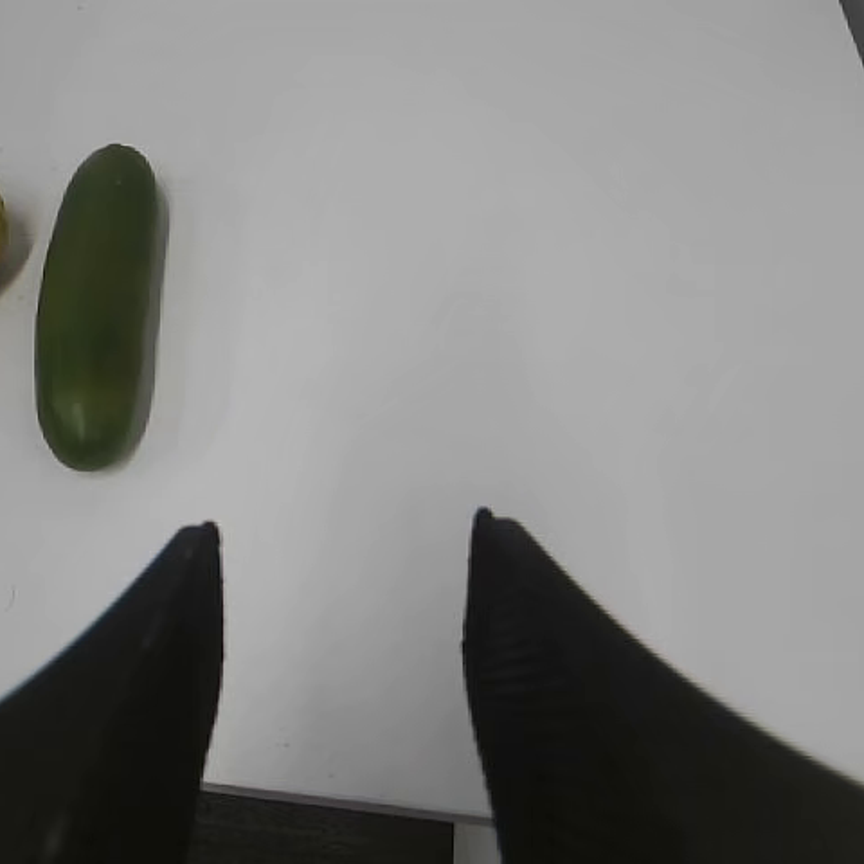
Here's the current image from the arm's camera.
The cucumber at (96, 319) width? Roughly 0.05 m.
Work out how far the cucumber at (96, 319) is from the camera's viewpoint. I'd estimate 0.37 m.
